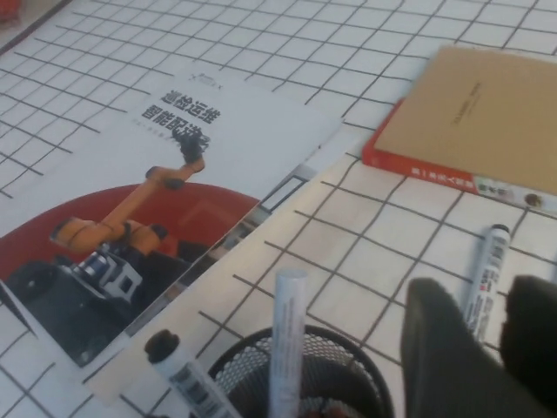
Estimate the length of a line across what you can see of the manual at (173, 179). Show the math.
Real size ≈ 29.1 cm
Edges: (19, 317), (270, 93)
Size in pixels = √((270 - 19)² + (317 - 93)²) = 336 px
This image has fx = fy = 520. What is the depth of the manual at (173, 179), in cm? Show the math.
Depth = focal length · real size / size in pixels = 520 · 29.1 / 336 = 45.0 cm
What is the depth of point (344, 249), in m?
0.41
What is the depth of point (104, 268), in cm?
40.6
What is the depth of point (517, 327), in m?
0.11
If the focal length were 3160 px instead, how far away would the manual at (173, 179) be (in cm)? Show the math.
Depth = focal length · real size / size in pixels = 3160 · 29.1 / 336 = 273.7 cm
